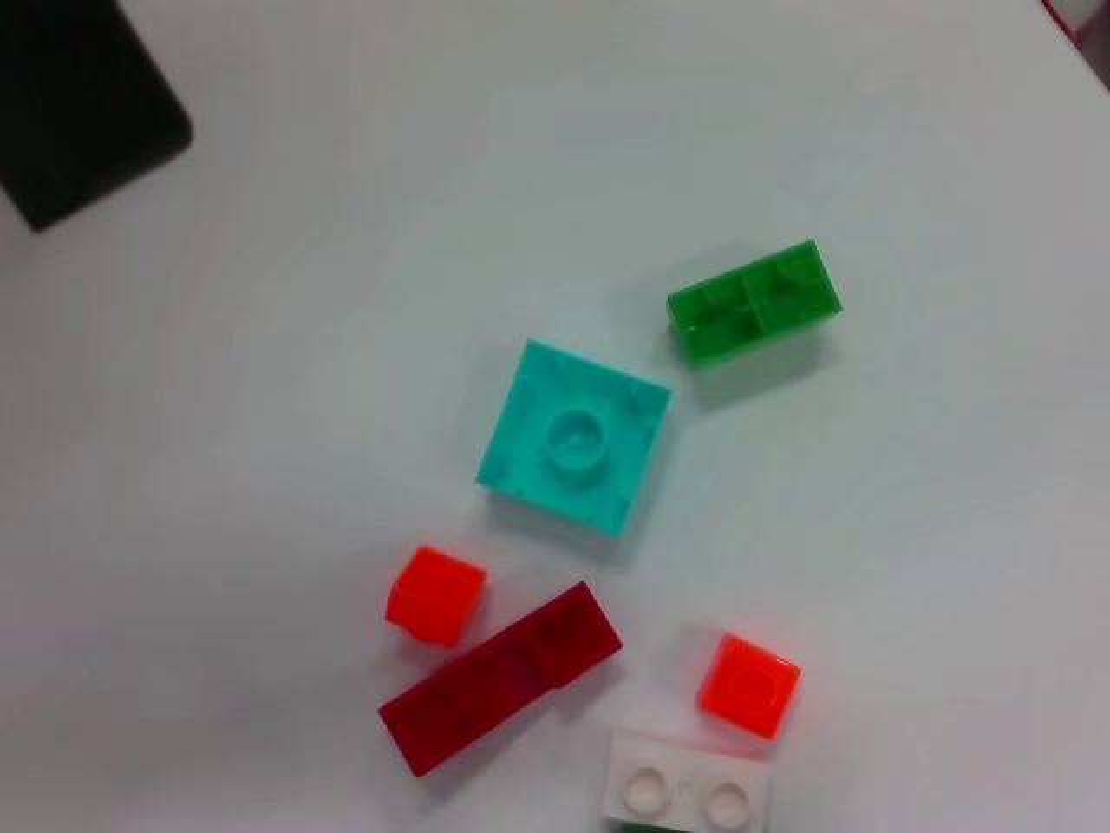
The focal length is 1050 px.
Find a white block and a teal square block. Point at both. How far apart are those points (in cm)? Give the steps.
White block: at (689, 790), depth ~ 20.9 cm
Teal square block: at (573, 436), depth ~ 22.0 cm
Offset across the image ~ 7.3 cm
Depth offset = 22.0 - 20.9 = 1.1 cm
Distance = sqrt(offset across the image**2 + depth offset**2) = sqrt(7.3**2 + 1.1**2) = 7.4 cm
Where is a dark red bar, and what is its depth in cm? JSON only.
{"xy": [500, 679], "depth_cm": 21.3}
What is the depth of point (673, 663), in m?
0.220
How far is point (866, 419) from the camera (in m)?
0.223
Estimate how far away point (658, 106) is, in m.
0.232
